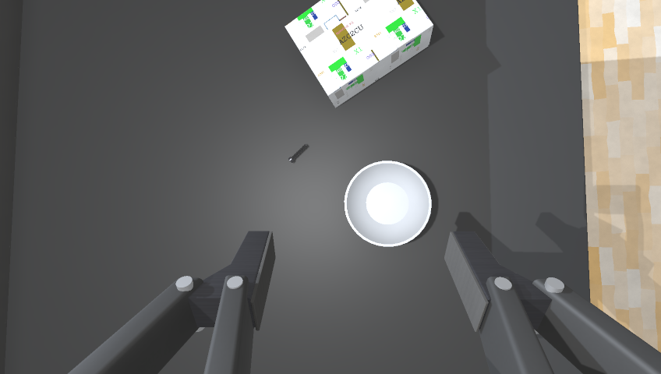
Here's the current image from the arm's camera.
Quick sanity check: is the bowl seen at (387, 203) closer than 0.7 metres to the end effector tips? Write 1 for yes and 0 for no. 1
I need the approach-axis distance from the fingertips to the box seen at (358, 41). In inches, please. 13.9
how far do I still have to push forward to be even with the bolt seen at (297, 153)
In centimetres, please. 33.3
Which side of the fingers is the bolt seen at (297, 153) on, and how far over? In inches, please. left 2.5
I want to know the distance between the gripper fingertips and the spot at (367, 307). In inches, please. 14.0
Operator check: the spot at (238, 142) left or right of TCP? left
